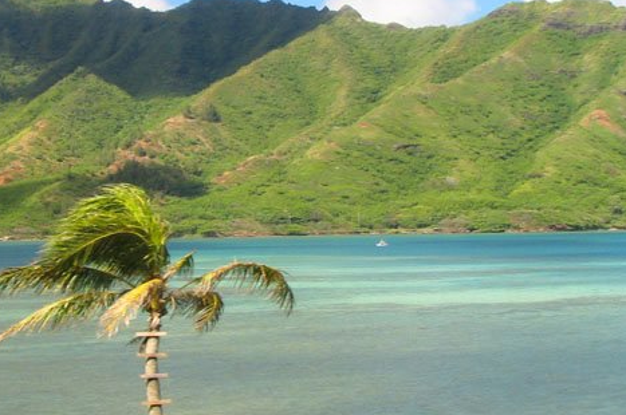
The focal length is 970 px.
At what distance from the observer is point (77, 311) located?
12.7 m

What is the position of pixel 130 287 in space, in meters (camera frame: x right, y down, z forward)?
(-2.56, 1.12, 13.39)

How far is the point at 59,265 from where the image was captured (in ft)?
41.0

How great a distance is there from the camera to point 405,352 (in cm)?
4831

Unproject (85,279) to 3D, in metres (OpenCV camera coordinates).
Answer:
(-3.07, 0.97, 12.81)

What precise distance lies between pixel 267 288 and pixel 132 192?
92.6 inches

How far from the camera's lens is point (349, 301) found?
7654 centimetres

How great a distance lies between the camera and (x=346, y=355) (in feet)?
156

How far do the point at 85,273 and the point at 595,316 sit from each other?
55.5 metres

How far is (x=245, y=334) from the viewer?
5675cm

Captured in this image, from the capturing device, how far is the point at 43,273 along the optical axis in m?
12.4

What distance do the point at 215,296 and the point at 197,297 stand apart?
29 centimetres

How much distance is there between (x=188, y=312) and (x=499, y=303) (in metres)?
61.4

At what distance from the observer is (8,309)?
70290mm

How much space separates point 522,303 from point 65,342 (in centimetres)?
3594

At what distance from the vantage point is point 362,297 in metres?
79.8

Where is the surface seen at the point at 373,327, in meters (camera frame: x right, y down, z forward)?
(3.61, 7.32, 59.69)

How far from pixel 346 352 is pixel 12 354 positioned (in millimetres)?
16739
